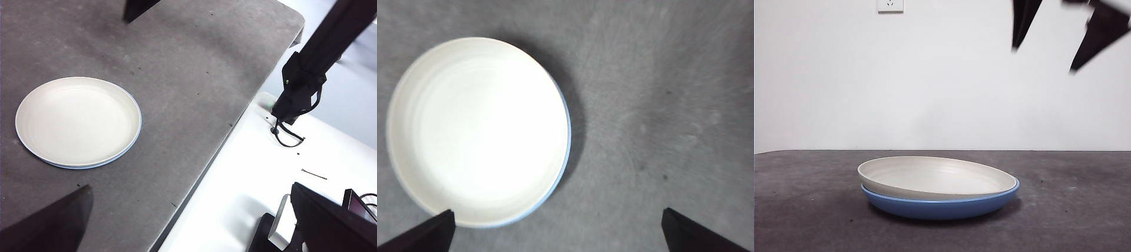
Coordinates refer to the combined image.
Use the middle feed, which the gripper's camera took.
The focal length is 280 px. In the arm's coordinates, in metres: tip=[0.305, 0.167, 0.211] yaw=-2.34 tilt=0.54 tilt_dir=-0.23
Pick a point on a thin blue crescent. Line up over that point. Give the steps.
Thin blue crescent: at (570, 135)
Where the gripper would land: (608, 192)
Offset right in the image ≈ -0.037 m
Offset up in the image ≈ 0.059 m
Image right, in the arm's axes = (cos(yaw), sin(yaw)) = (cos(-2.34), sin(-2.34)) = (-0.696, -0.718)
Image up, in the arm's axes = (-sin(yaw), cos(yaw)) = (0.718, -0.696)
Move = offset right · image right + offset up · image up = -0.037 · (-0.696, -0.718) + 0.059 · (0.718, -0.696) = (0.068, -0.014) m
Target = tip + move = (0.305, 0.167) + (0.068, -0.014) = (0.373, 0.153) m
Distance to move = √(0.068² + (-0.014)²) = 0.069 m
Lined up already (within 0.02 m)? 0.069 ≥ 0.02, so no
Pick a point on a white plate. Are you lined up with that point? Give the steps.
White plate: at (478, 128)
Where the gripper would land: (608, 192)
Offset right in the image ≈ -0.145 m
Offset up in the image ≈ 0.070 m
Image right, in the arm's axes = (cos(yaw), sin(yaw)) = (cos(-2.34), sin(-2.34)) = (-0.696, -0.718)
Image up, in the arm's axes = (-sin(yaw), cos(yaw)) = (0.718, -0.696)
Move = offset right · image right + offset up · image up = -0.145 · (-0.696, -0.718) + 0.070 · (0.718, -0.696) = (0.151, 0.055) m
Target = tip + move = (0.305, 0.167) + (0.151, 0.055) = (0.456, 0.222) m
Distance to move = √(0.151² + 0.055²) = 0.161 m
Lined up (within 0.02 m)? 0.161 ≥ 0.02, so no
